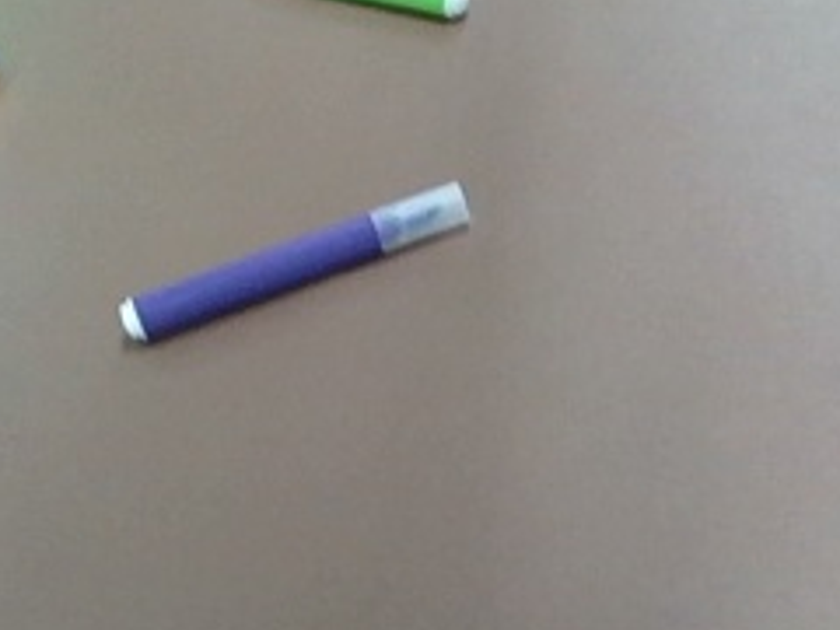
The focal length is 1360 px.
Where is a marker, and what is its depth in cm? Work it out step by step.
Location: (169, 309)
Edges: (122, 327), (465, 203)
Size in pixels = √((465 - 122)² + (327 - 203)²) = 365 px
Actual size ≈ 13.2 cm
Distance = focal length · actual size / size in pixels = 1360 · 13.2 / 365 = 49.2 cm
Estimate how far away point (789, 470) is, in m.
0.40
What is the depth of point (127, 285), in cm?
51.6
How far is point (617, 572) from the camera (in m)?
0.39
